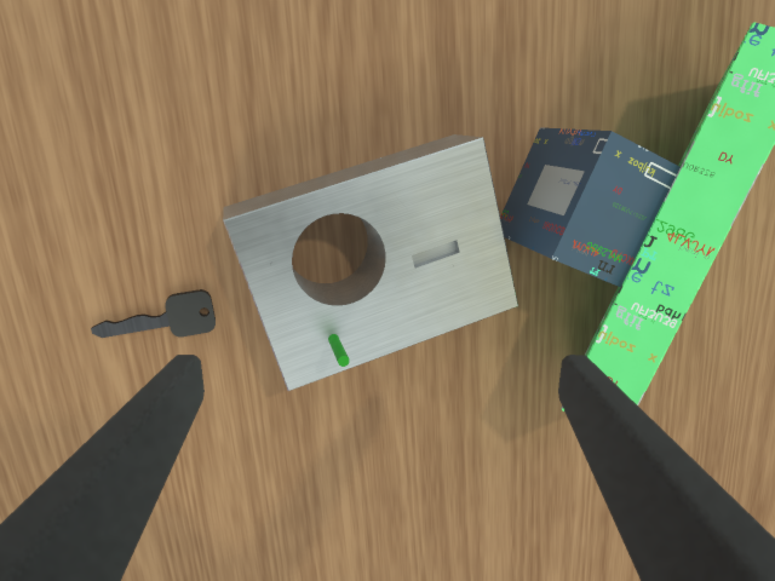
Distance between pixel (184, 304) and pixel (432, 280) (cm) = 10.2
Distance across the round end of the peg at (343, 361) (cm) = 0.4
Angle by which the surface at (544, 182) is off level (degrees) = 90
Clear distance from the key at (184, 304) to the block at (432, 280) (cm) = 1.8
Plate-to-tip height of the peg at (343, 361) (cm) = 2.2
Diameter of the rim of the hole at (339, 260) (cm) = 3.6
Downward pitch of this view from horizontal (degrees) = 68
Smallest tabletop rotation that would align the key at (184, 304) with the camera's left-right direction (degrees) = 6
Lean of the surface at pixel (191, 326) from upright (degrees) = 90
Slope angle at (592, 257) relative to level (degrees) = 0
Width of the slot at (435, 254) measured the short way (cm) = 0.5
